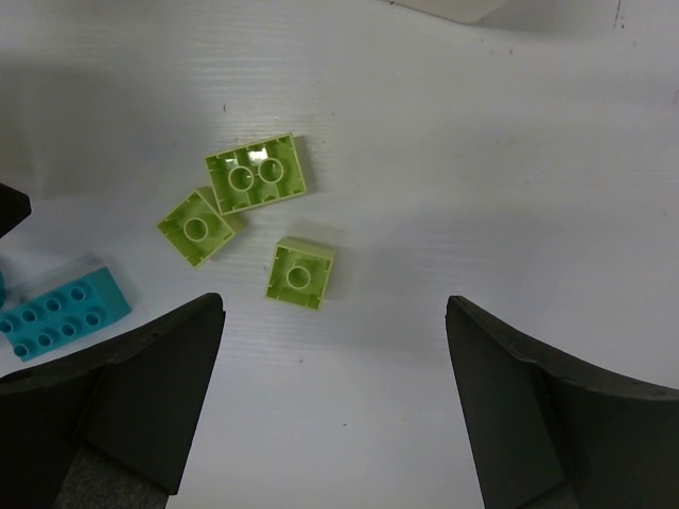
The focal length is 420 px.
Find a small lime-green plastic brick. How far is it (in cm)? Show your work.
Position in the image: (194, 227)
Opposite edges: (181, 203), (220, 247)
Size in the image = √((220 - 181)² + (247 - 203)²) = 59 px
Real size ≈ 3.0 cm
Depth = focal length × real size / size in the image = 420 × 3.0 / 59 = 21.4 cm
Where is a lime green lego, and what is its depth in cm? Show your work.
Position in the image: (253, 175)
Opposite edges: (212, 186), (298, 163)
Size in the image = √((298 - 212)² + (186 - 163)²) = 89 px
Real size ≈ 4.6 cm
Depth = focal length × real size / size in the image = 420 × 4.6 / 89 = 21.7 cm
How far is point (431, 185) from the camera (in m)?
0.233
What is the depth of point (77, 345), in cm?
25.8
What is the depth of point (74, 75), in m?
0.224
